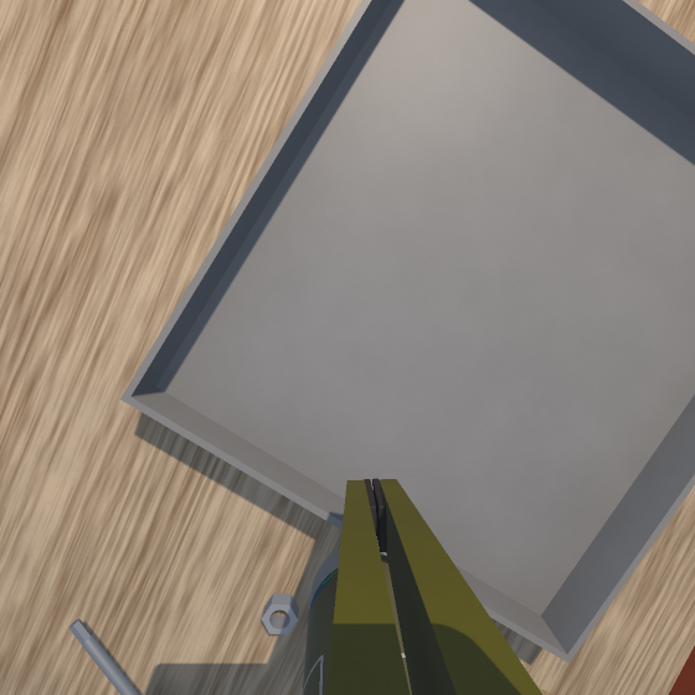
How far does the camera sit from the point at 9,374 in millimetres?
196

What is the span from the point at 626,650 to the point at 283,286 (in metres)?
0.27

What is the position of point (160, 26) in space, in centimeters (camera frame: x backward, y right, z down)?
(-18.6, -8.6, -14.8)

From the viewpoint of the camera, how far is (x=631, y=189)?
0.646 ft

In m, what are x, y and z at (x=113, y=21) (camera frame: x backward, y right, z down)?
(-0.185, -0.108, -0.150)

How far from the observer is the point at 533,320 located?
20.1 cm

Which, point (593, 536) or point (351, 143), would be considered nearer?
point (351, 143)

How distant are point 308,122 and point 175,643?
268 mm

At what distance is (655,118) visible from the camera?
0.20 m

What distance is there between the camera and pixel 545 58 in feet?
0.62

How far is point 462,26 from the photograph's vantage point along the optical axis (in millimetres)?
188

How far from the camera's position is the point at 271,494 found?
0.677 ft

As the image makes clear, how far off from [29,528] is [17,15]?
0.24m

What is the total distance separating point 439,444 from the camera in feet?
0.67

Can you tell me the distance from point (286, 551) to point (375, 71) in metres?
0.24

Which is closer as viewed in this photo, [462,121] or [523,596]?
[462,121]
